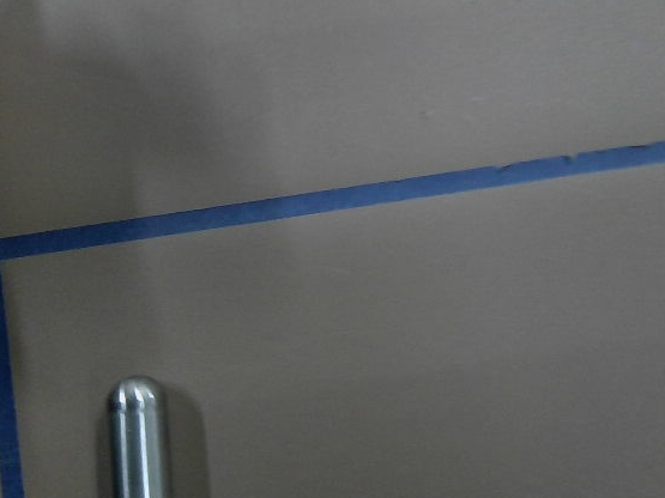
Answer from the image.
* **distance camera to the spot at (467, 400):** 24.3 cm
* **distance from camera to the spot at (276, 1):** 25.7 cm
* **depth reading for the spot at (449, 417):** 24.2 cm
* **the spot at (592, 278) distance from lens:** 24.6 cm
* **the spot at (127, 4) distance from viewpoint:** 25.8 cm
